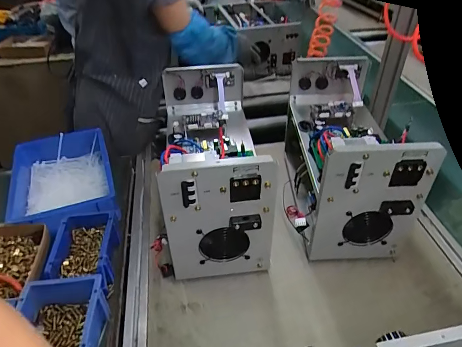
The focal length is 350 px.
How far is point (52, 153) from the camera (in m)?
0.78
